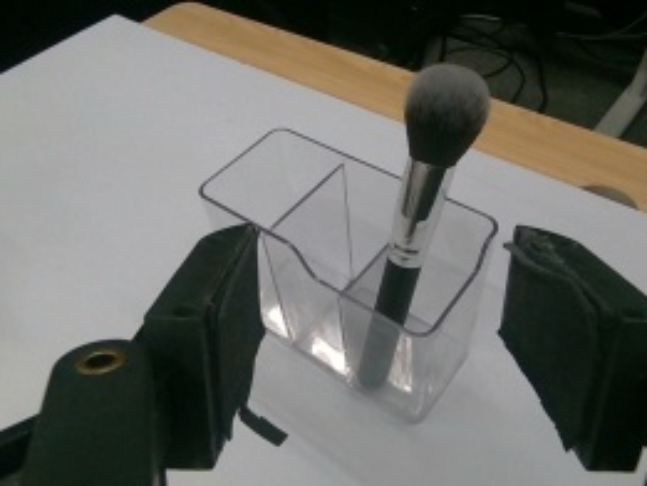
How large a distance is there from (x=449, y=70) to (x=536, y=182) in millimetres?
210

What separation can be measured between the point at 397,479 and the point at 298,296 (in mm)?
101

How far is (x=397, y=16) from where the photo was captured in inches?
65.92

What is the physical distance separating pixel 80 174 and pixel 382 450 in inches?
12.62

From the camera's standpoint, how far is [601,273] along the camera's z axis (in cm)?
8.4

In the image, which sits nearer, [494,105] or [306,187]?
[306,187]

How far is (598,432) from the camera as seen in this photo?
0.077 m

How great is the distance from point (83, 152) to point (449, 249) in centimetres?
33.7

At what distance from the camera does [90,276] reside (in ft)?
1.186

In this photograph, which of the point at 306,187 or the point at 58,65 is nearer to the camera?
the point at 306,187

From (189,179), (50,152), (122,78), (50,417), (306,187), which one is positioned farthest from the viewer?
(122,78)

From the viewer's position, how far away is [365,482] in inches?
10.10

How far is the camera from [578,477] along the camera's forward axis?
247 mm

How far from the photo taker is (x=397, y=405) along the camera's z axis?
10.44 inches

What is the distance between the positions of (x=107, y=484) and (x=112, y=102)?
0.502m

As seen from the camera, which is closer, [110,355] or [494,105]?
[110,355]

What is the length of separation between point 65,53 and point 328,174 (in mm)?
440

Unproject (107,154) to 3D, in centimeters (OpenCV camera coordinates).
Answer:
(-17.7, -7.2, 44.9)

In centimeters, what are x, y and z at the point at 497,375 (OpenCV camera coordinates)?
(9.4, 7.2, 28.7)

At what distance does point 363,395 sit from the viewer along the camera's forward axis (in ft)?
0.941

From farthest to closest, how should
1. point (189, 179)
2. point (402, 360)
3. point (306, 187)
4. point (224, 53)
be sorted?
point (224, 53) → point (189, 179) → point (306, 187) → point (402, 360)

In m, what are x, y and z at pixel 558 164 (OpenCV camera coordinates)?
(0.189, -0.063, 0.427)

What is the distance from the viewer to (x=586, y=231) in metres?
0.350
